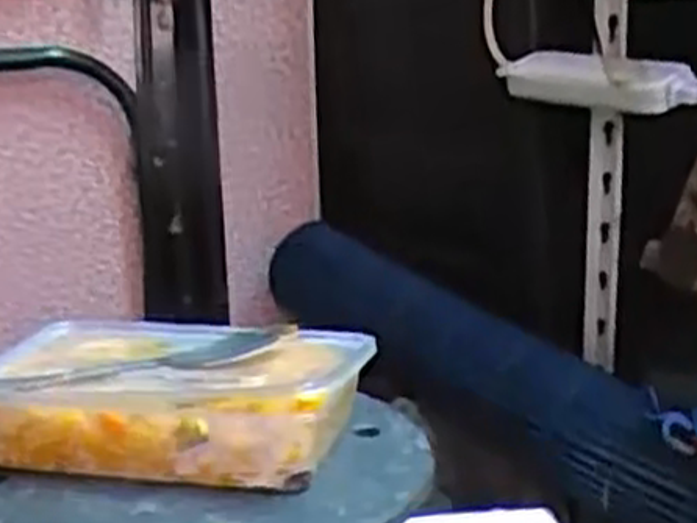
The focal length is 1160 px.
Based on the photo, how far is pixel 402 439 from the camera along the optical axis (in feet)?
1.755

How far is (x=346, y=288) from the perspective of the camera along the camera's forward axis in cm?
99.9

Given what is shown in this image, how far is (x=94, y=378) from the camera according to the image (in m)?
0.497

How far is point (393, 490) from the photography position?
476mm

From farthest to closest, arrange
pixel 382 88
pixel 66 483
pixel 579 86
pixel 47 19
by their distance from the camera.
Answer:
pixel 382 88 → pixel 47 19 → pixel 579 86 → pixel 66 483

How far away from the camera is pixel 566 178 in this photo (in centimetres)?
90.8

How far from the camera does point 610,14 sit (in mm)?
880

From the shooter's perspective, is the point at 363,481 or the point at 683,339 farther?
the point at 683,339

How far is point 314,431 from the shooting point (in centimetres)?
46.0

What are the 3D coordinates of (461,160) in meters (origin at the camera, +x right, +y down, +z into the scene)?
(0.091, -0.082, 0.958)

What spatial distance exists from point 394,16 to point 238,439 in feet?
1.787

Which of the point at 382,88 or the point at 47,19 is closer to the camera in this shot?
the point at 47,19

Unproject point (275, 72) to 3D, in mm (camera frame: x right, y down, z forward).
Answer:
(-68, -175, 1080)

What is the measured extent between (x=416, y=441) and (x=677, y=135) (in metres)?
0.486

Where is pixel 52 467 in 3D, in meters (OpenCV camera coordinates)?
(-0.130, 0.090, 0.497)

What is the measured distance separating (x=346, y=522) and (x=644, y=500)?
0.386 m

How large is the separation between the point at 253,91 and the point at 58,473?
63.0cm

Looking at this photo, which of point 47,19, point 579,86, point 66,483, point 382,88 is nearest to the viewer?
point 66,483

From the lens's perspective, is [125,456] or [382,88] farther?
[382,88]

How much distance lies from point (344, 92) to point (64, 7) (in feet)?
0.878

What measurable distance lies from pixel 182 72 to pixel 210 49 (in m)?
0.035

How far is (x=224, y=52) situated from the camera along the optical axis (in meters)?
1.044

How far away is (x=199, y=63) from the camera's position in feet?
3.424
